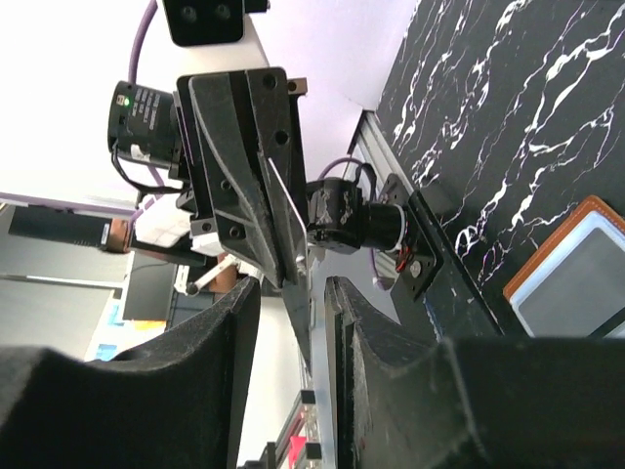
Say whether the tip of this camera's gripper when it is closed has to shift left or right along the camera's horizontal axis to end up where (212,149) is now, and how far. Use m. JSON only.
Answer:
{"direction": "left", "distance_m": 0.045}

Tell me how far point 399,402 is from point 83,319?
306.7cm

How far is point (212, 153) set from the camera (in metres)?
0.219

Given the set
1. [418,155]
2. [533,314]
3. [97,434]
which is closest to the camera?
[97,434]

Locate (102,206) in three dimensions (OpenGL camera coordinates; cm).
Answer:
(-41.7, 6.2, -75.4)

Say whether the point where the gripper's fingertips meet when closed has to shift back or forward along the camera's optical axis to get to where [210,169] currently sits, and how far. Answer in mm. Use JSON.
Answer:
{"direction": "forward", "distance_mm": 72}

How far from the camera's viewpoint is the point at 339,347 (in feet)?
0.318

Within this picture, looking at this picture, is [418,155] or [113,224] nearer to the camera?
[418,155]

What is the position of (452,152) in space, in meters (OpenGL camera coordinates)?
(0.158, 0.097, -0.434)

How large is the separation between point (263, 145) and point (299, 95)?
54 millimetres

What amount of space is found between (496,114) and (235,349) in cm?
37.0

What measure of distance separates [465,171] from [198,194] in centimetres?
28.8

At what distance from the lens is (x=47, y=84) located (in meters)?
0.619

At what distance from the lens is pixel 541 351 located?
0.112 ft

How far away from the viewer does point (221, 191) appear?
0.742 feet

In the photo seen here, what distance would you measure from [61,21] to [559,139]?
66.7 cm

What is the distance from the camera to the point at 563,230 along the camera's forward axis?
0.272 metres

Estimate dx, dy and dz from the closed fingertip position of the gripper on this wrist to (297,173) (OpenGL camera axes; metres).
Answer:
(-0.002, 0.058, -0.094)

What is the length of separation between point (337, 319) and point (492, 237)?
297 mm

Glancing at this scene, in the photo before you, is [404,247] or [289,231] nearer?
[289,231]

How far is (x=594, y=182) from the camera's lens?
263 mm

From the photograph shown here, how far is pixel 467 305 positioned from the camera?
37.6 centimetres

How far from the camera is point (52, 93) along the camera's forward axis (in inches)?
24.78

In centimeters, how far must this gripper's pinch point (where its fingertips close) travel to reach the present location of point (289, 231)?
3.8

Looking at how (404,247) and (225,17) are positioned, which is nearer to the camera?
(225,17)

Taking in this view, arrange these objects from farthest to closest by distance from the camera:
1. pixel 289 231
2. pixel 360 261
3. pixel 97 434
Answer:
pixel 360 261
pixel 289 231
pixel 97 434

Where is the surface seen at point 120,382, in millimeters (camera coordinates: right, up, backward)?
(-21, -16, -42)
